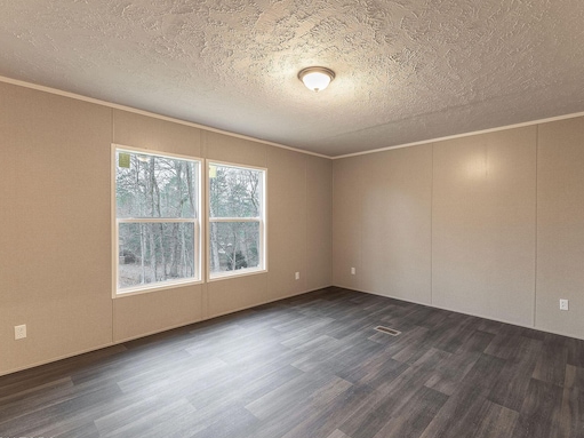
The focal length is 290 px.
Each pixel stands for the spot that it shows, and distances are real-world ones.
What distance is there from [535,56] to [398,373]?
2.75m

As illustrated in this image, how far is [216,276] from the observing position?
4196mm

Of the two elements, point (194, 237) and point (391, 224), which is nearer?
point (194, 237)

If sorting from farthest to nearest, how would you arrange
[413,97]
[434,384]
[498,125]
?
[498,125], [413,97], [434,384]

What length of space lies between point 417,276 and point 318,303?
165 centimetres

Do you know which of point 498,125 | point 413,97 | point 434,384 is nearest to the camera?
point 434,384

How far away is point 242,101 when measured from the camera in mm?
3093

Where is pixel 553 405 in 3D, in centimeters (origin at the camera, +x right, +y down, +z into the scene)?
(194, 138, 198)

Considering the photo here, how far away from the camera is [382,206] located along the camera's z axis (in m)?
4.98

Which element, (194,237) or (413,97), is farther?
(194,237)

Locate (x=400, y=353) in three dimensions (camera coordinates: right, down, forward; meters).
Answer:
(1.12, 1.38, 2.88)

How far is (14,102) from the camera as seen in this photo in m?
2.84

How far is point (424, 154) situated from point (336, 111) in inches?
75.0

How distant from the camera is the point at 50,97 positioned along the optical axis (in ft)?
9.86

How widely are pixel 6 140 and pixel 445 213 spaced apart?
5014mm

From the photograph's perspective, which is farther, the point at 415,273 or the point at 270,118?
the point at 415,273

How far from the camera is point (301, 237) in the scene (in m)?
5.25

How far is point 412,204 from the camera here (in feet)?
15.0

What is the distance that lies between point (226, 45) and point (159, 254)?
2.60 m

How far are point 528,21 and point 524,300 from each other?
3214mm

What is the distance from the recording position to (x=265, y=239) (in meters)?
4.73

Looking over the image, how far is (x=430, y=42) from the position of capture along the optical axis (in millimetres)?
1915

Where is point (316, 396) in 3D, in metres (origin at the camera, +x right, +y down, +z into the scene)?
(0.20, 1.38, 2.26)
